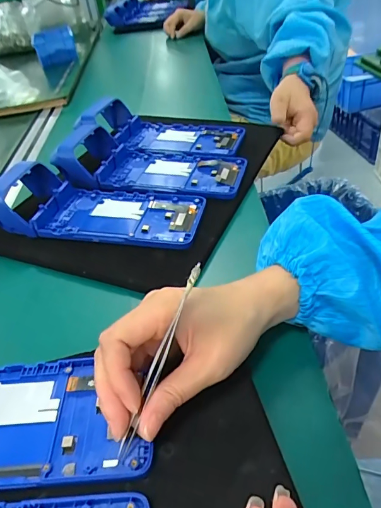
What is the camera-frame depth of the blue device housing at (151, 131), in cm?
52.4
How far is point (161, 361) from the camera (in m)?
0.218
